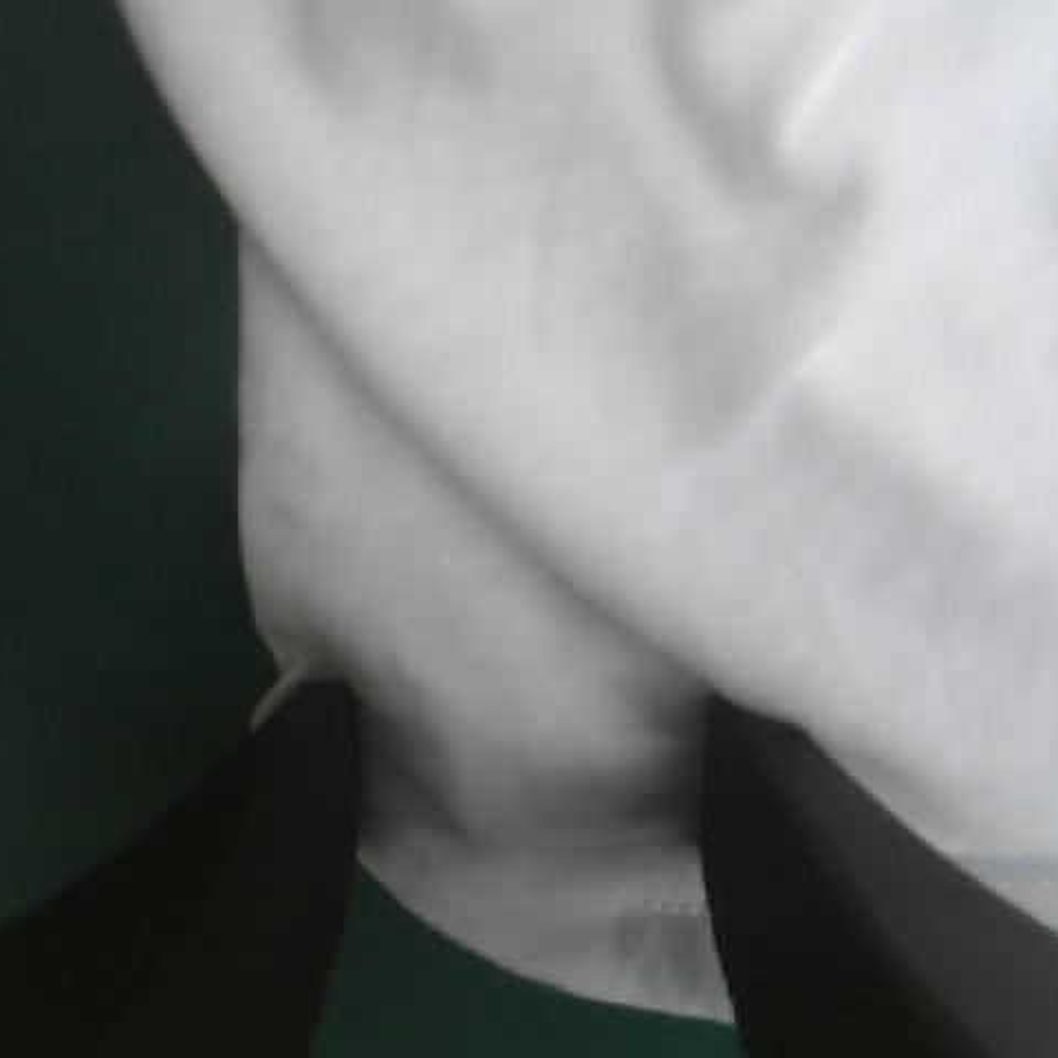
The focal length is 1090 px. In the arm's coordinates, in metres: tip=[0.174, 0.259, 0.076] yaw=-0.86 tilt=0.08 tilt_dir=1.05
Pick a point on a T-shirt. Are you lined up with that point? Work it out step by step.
T-shirt: pixel (543, 882)
Spot straight below the gripper: (529, 764)
Gap right in the picture ≈ 0.002 m
Gap up in the picture ≈ -0.013 m
Picture right, in the arm's axes = (cos(yaw), sin(yaw)) = (cos(-0.86), sin(-0.86)) = (0.652, -0.758)
Picture up, in the arm's axes = (-sin(yaw), cos(yaw)) = (0.758, 0.652)
Move = gap right × picture right + gap up × picture up = 0.002 × (0.652, -0.758) + (-0.013) × (0.758, 0.652) = (-0.009, -0.010) m
Goal = tip + move = (0.174, 0.259) + (-0.009, -0.010) = (0.165, 0.249) m
Length of the move = √((-0.009)² + (-0.010)²) = 0.013 m
Lined up (within 0.02 m)? 0.013 < 0.02, so yes
